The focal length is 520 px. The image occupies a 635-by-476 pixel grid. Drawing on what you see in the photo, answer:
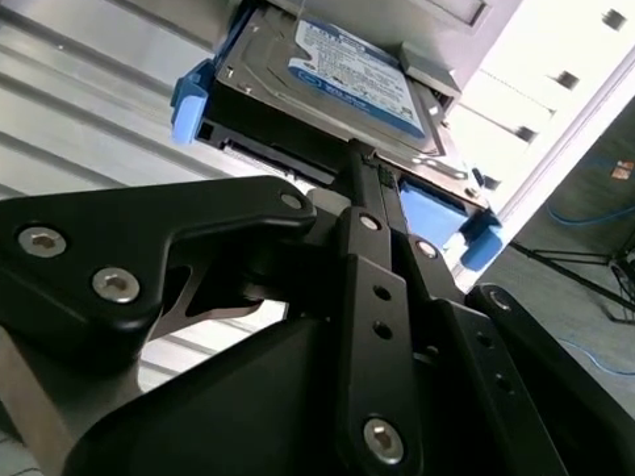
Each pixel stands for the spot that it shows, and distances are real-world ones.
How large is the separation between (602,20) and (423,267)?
25.5cm

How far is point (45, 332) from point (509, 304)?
0.306 ft

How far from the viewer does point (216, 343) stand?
43.5 centimetres

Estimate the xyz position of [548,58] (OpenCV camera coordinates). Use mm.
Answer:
(136, -106, 299)

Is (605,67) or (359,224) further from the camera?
(605,67)

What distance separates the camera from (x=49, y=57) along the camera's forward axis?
30.4 cm

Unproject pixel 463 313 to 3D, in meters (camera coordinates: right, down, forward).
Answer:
(0.028, 0.014, 0.099)

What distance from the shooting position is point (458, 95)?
269 millimetres

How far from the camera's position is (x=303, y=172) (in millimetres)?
173

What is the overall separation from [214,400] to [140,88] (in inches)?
11.25

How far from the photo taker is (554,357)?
10.5 centimetres

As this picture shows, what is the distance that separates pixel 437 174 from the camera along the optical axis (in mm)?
178

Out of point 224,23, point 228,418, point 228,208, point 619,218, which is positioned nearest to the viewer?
point 228,418

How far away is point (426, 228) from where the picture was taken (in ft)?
0.583

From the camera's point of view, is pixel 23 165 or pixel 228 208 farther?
pixel 23 165

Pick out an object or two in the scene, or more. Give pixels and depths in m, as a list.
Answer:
- disk (341,71): 0.213 m

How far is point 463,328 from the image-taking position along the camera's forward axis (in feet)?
0.310

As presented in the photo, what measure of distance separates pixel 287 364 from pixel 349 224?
0.043 meters
